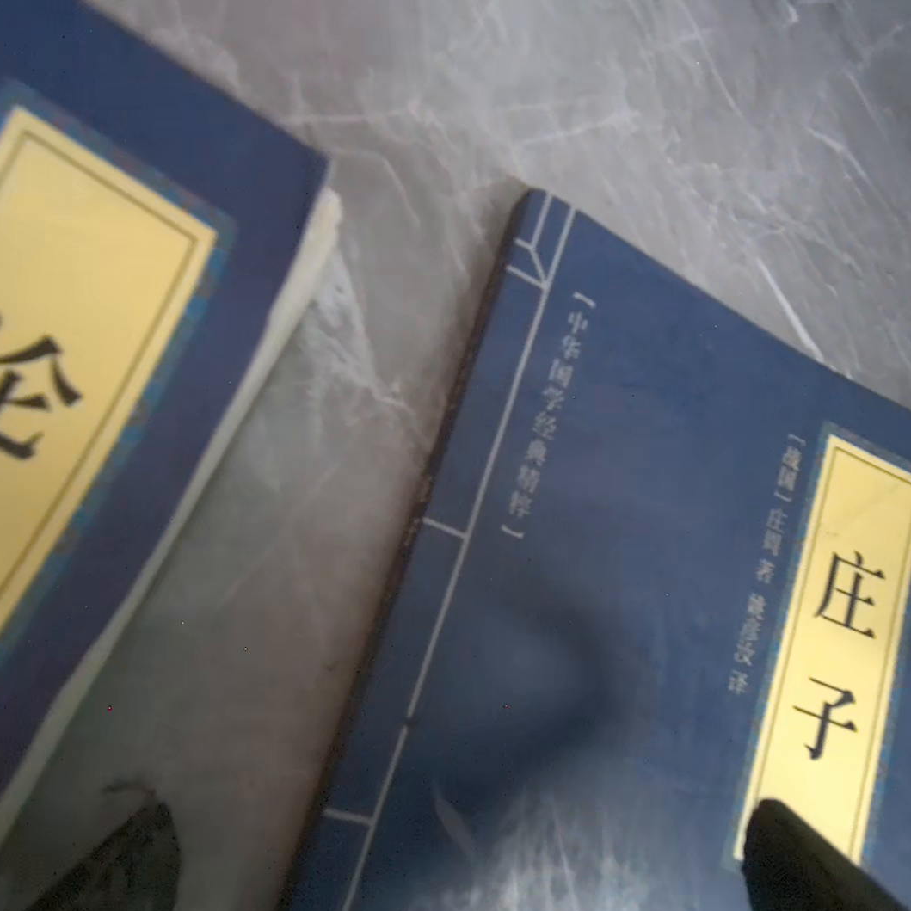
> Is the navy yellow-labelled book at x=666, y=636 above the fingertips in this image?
Yes.
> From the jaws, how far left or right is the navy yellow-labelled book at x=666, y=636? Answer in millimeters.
43 millimeters to the right.
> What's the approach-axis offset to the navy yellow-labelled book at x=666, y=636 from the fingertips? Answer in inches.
1.5 inches.
